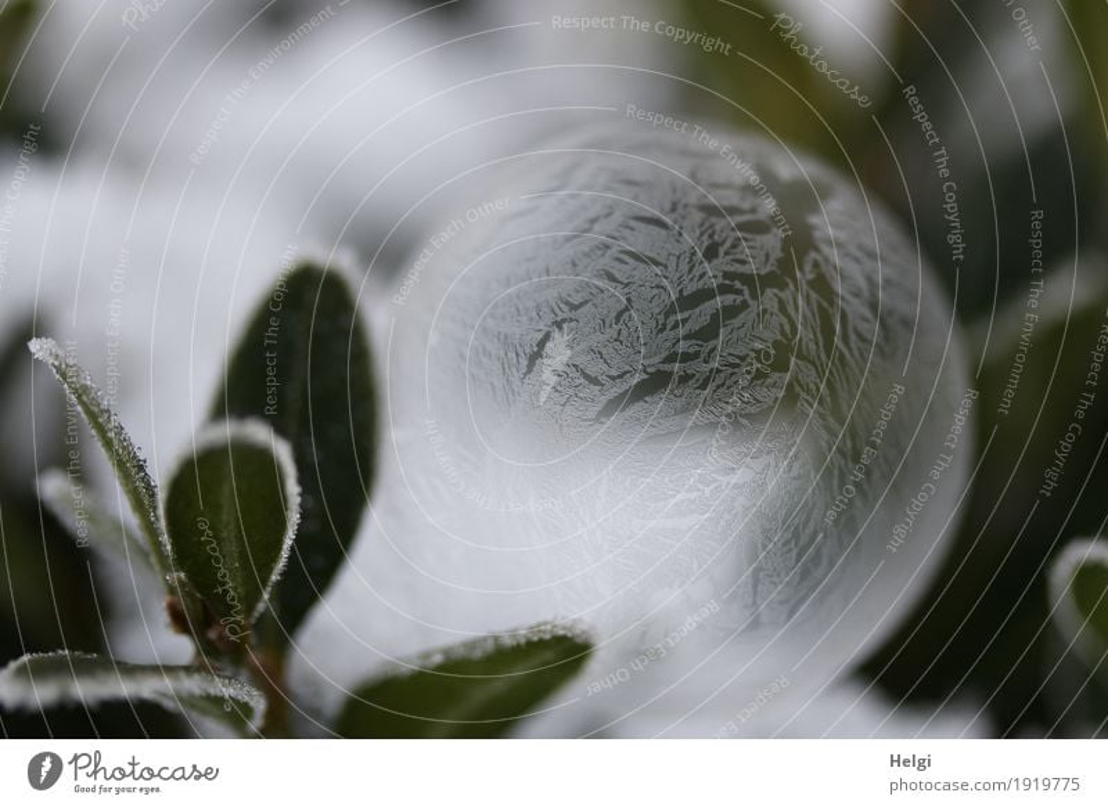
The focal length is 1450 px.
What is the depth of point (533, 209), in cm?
10.1
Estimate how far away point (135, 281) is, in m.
0.10
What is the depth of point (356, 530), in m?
0.10
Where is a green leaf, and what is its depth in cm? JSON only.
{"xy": [312, 417], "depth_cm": 9.5}
